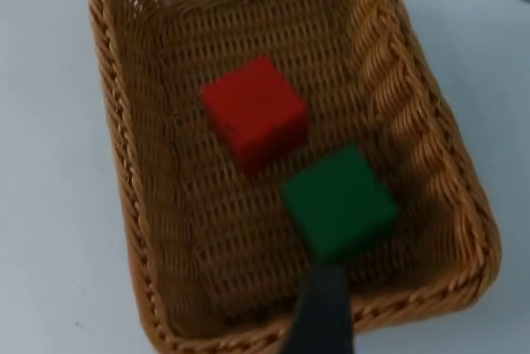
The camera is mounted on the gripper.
width check, the green cube located at <336, 201> vs 8.6 cm: is it wider
1) Yes
2) No
Answer: 2
Give me the range from the camera to the red cube located at <257, 113>.
1) 58.2 cm
2) 19.1 cm
3) 40.2 cm
4) 27.7 cm
Answer: 3
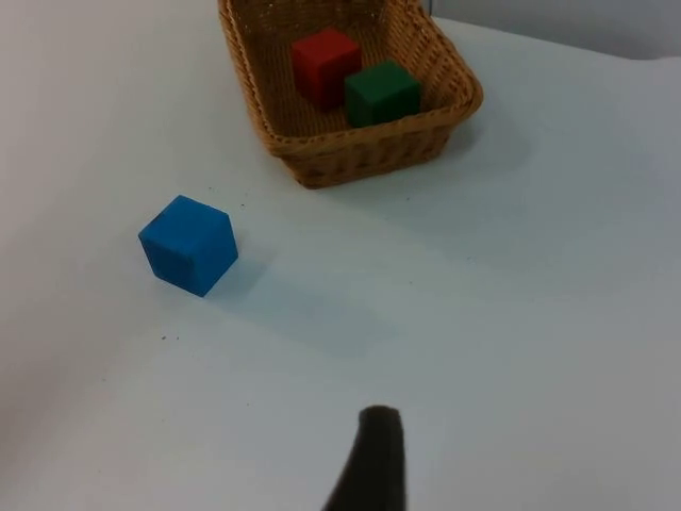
width check, the blue cube located at <187, 242> vs 10 cm: is it wider
1) Yes
2) No
Answer: 2
Give me the range from the camera to the red cube located at <327, 55>.
1) 94.2 cm
2) 60.0 cm
3) 147.9 cm
4) 38.2 cm
Answer: 2
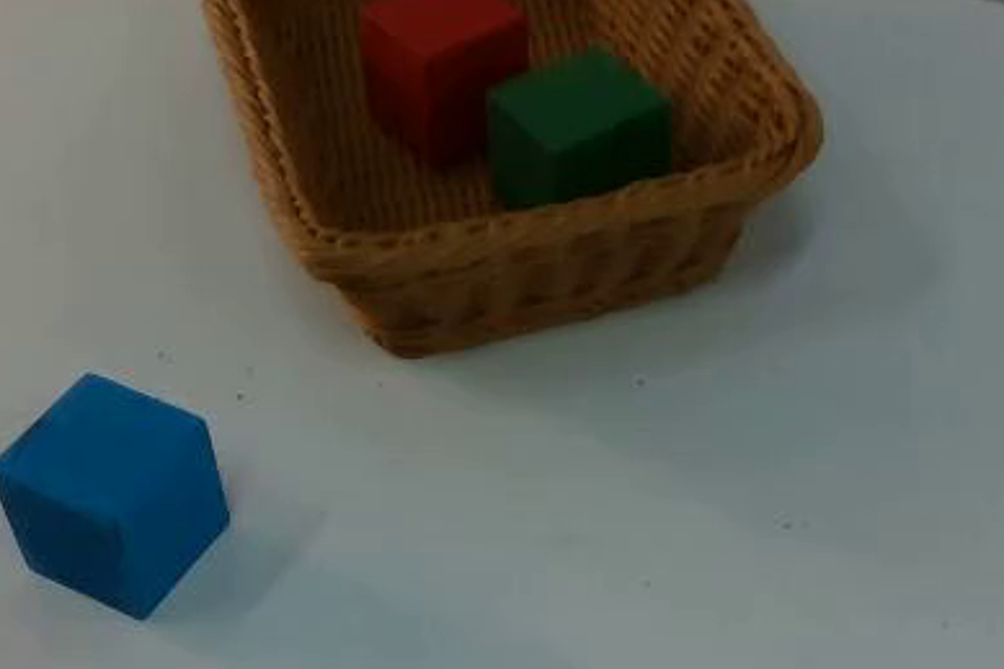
Give me the range from the camera to the blue cube located at <112, 492>.
1) 80.9 cm
2) 47.6 cm
3) 28.0 cm
Answer: 2
